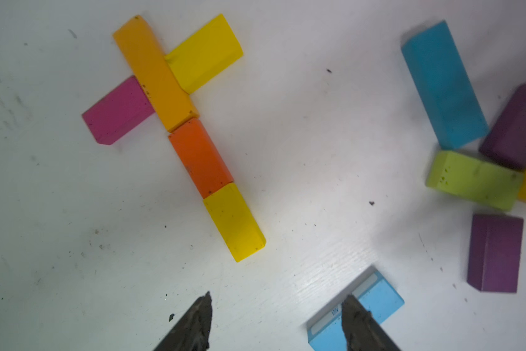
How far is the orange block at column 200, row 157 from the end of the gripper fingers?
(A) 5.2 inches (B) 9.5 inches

(A)

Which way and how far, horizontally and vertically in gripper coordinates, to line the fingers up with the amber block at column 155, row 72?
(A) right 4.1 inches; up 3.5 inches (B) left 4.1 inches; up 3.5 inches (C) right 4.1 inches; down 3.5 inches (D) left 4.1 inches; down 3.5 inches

(B)

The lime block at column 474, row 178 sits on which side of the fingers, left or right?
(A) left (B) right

(B)

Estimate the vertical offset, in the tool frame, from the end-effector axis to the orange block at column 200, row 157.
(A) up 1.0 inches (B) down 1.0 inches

(A)

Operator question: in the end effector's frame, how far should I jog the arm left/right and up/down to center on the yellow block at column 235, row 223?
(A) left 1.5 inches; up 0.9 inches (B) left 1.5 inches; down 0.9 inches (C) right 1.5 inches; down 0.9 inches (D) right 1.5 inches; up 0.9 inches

(B)

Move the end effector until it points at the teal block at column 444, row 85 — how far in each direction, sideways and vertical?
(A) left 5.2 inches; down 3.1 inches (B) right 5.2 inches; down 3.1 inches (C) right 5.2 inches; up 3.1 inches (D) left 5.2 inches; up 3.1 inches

(C)

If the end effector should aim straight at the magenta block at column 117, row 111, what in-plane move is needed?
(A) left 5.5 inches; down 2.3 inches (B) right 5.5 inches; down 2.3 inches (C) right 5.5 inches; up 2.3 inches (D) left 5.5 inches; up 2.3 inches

(D)

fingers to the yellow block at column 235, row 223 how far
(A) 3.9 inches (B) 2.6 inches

(A)

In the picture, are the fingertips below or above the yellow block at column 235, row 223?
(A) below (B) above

(A)

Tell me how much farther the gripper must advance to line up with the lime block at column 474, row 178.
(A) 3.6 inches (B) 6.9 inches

(A)

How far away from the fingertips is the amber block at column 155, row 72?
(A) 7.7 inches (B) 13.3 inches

(A)

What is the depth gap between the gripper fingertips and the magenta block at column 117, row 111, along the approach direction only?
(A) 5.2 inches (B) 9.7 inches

(A)

